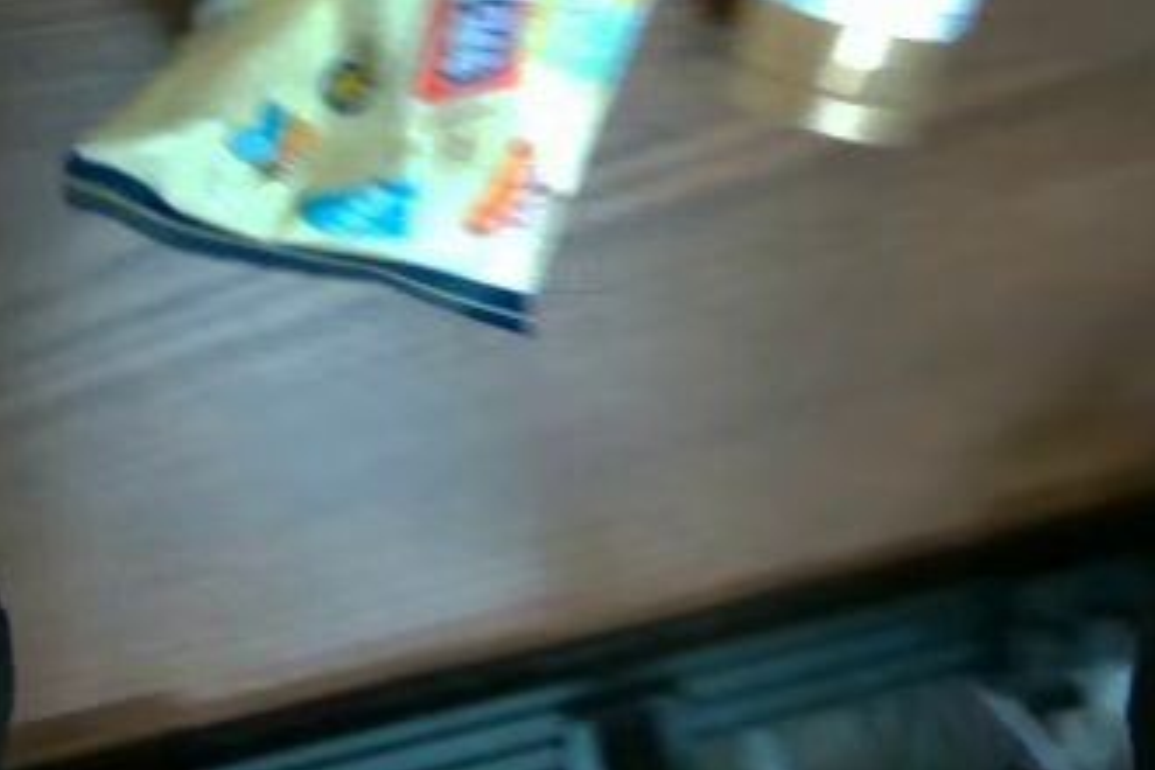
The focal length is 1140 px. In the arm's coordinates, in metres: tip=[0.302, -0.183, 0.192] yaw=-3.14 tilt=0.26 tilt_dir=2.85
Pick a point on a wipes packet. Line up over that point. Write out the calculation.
Wipes packet: pixel (355, 138)
Spot straight below the gripper: (355, 7)
Gap right in the image ≈ -0.002 m
Gap up in the image ≈ -0.029 m
Image right, in the arm's axes = (cos(yaw), sin(yaw)) = (cos(-3.14), sin(-3.14)) = (-1.000, -0.002)
Image up, in the arm's axes = (-sin(yaw), cos(yaw)) = (0.002, -1.000)
Move = gap right × image right + gap up × image up = -0.002 × (-1.000, -0.002) + (-0.029) × (0.002, -1.000) = (0.002, 0.029) m
Goal = tip + move = (0.302, -0.183) + (0.002, 0.029) = (0.304, -0.154) m
Length of the move = √(0.002² + 0.029²) = 0.029 m
Lined up to begin with (within 0.02 m)? 0.029 ≥ 0.02, so no
